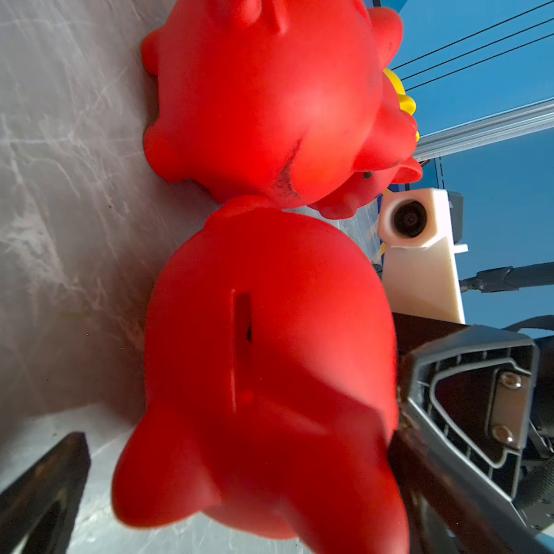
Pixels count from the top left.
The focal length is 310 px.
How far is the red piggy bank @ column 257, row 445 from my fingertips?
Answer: 0.015 m.
